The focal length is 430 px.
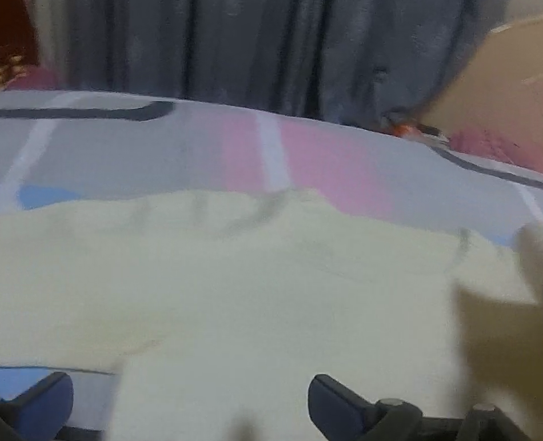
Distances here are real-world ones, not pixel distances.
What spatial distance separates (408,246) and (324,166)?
0.12m

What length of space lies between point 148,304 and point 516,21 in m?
1.48

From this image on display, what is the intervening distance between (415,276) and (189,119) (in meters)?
0.27

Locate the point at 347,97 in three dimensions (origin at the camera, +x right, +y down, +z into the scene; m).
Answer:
(0.234, -0.369, 1.232)

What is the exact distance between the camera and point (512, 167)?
1.724 ft

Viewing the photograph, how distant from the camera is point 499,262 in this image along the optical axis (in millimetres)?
342

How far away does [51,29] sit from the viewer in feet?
3.62

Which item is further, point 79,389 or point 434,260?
point 434,260

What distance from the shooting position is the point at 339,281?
0.928ft

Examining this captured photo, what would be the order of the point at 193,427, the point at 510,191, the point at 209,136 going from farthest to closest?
the point at 510,191
the point at 209,136
the point at 193,427

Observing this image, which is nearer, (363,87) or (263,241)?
(263,241)

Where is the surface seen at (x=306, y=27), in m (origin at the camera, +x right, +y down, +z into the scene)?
(0.119, -0.562, 1.152)

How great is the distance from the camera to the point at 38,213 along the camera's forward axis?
27.8 cm

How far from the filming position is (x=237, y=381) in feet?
0.70

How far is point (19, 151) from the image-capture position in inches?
13.37

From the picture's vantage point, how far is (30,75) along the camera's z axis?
1105mm

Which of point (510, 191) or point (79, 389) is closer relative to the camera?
point (79, 389)

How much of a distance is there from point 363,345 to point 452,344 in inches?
2.72

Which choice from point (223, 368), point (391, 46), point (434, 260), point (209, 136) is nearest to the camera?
point (223, 368)

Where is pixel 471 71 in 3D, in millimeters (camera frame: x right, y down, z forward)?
(676, -503, 1241)

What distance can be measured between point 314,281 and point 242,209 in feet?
0.26

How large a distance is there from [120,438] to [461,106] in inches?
57.00

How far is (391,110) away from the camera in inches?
47.78
